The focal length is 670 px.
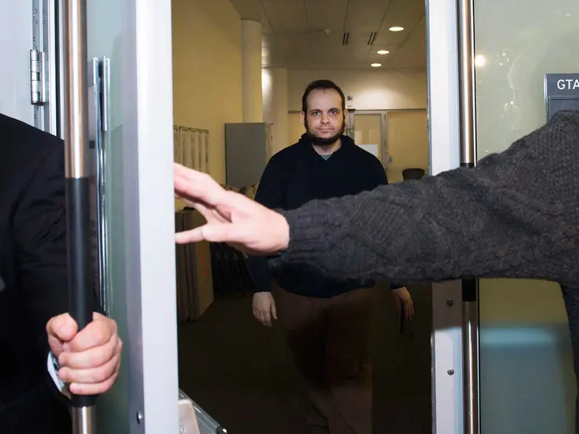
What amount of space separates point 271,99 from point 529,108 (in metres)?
11.6

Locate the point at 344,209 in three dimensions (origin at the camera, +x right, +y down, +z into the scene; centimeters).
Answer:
(9, -1, 109)

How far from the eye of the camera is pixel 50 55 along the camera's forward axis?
1.71m

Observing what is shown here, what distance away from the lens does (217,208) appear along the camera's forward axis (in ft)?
3.42

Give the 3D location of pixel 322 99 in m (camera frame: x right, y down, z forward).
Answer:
(0.16, -0.56, 3.20)

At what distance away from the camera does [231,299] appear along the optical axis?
8090 millimetres

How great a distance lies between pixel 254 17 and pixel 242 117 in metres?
1.43

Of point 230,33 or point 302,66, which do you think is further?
point 302,66

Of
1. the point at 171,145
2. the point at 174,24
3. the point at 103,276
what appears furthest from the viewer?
the point at 174,24

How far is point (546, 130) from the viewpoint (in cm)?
120

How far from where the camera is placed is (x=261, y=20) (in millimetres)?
9373

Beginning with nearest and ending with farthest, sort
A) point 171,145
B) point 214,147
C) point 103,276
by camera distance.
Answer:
point 171,145, point 103,276, point 214,147

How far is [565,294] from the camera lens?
1233 millimetres

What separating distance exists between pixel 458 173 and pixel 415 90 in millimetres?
13448

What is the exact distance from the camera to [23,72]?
1.69 metres

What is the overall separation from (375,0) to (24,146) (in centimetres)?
731

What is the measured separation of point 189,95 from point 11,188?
543 centimetres

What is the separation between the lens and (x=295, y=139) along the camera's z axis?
46.8 feet

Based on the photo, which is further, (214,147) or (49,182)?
(214,147)

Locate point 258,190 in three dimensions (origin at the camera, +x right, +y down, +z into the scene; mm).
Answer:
(-142, -124, 3175)

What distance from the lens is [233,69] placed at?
8.98 meters

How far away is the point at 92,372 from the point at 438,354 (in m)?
1.08

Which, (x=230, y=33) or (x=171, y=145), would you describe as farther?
(x=230, y=33)
